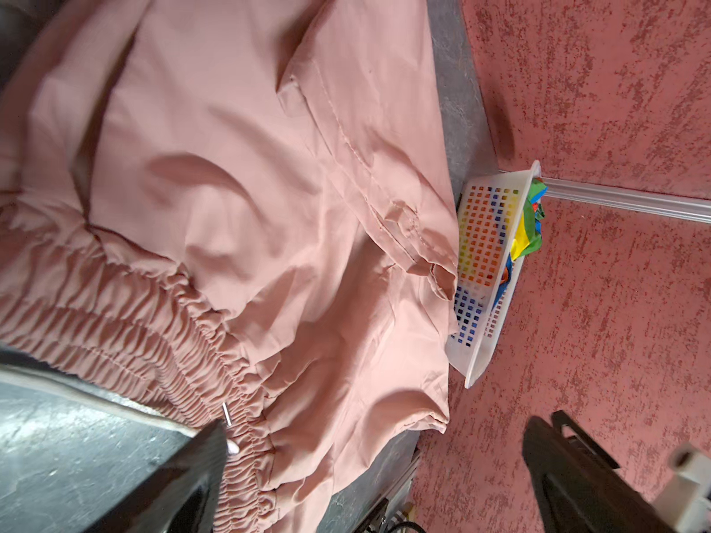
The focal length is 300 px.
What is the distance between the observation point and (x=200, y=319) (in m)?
0.16

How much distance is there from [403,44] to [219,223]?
203mm

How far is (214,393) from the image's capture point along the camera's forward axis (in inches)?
7.02

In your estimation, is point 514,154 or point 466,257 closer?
point 466,257

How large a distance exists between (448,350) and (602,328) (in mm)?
432

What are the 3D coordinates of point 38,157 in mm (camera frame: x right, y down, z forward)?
(-112, -36, 114)

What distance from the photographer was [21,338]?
11.3 cm

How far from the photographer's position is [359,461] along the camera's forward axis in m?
0.39

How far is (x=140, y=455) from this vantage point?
0.18 m

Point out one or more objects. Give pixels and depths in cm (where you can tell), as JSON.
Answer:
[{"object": "grey bench", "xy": [44, 452], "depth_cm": 14.3}, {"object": "gathered waistband", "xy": [137, 323], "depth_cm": 13.9}, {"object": "white basket", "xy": [483, 351]}]

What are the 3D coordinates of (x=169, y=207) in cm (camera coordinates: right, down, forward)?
(-8.6, -2.6, 14.6)

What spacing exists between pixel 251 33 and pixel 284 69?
0.075 feet

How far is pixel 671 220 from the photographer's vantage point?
60.1 cm

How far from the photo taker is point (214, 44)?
0.487ft

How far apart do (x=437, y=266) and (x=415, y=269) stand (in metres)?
0.04

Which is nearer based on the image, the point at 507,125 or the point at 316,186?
the point at 316,186

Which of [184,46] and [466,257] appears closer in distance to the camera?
[184,46]

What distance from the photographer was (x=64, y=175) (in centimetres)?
12.0
